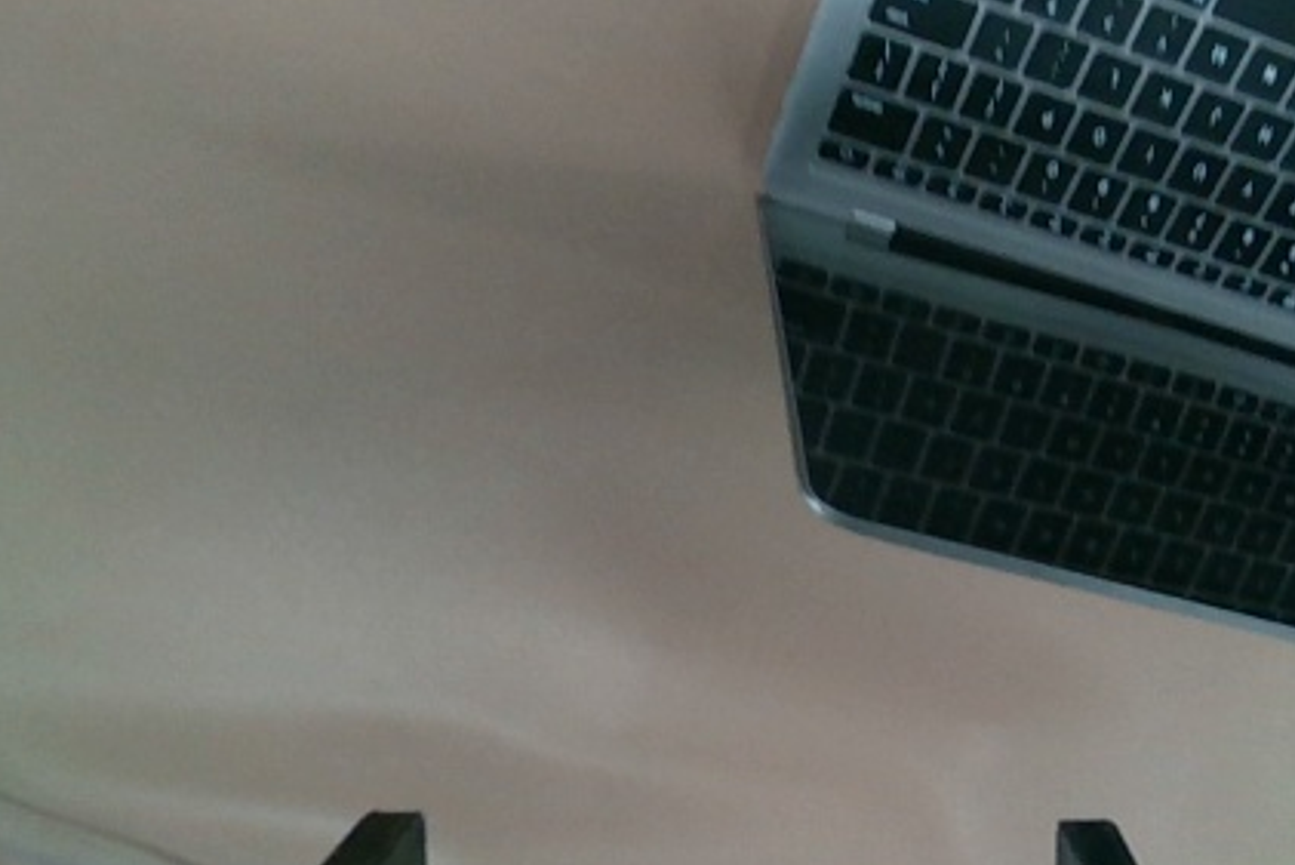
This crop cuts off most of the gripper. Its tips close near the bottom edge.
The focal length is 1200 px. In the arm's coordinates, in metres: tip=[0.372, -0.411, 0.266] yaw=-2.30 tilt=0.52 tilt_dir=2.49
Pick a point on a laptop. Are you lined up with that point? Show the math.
Laptop: pixel (1271, 112)
Spot straight below the gripper: (746, 121)
Gap right in the picture: about 0.171 m
Gap up in the picture: about 0.000 m
Picture right, in the arm's axes = (cos(yaw), sin(yaw)) = (cos(-2.30), sin(-2.30)) = (-0.666, -0.746)
Picture up, in the arm's axes = (-sin(yaw), cos(yaw)) = (0.746, -0.666)
Move = gap right * picture right + gap up * picture up = 0.171 * (-0.666, -0.746) + 0.000 * (0.746, -0.666) = (-0.114, -0.128) m
New position = tip + move = (0.372, -0.411) + (-0.114, -0.128) = (0.258, -0.539) m
Distance to move = sqrt((-0.114)^2 + (-0.128)^2) = 0.171 m
Lined up (within 0.02 m)? 0.171 >= 0.02, so no
